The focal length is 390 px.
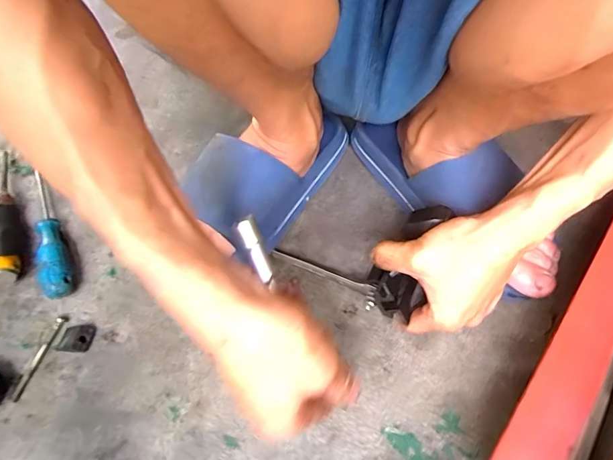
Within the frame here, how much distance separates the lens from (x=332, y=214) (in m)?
0.446

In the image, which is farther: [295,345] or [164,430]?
[164,430]

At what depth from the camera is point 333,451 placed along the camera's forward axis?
31.4cm

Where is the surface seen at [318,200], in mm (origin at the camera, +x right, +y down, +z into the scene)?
(15, -34, 455)

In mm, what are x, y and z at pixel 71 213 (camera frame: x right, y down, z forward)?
(-269, -19, 462)

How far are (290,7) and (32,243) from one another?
39.8cm

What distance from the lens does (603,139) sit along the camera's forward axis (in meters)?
0.260

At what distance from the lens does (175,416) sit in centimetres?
33.8

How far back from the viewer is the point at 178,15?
0.589 feet

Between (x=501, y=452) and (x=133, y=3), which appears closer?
(x=133, y=3)

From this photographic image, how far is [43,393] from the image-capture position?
35.5 centimetres

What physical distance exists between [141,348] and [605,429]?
1.273 feet

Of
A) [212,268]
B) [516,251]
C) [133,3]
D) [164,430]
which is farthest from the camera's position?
[164,430]

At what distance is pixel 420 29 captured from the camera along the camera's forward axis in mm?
251

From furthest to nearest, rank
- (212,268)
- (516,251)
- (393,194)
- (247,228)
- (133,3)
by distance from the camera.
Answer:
(393,194)
(516,251)
(247,228)
(212,268)
(133,3)

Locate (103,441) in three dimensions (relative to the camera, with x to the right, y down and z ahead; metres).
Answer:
(-0.167, 0.175, 0.331)

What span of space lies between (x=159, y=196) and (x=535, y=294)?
32.6cm

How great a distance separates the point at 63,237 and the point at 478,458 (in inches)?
18.02

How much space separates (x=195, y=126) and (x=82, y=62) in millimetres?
326

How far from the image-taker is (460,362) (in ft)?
1.123

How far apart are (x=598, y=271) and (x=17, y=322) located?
52.8 centimetres

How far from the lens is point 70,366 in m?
0.365

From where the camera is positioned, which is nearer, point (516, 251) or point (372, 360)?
point (516, 251)
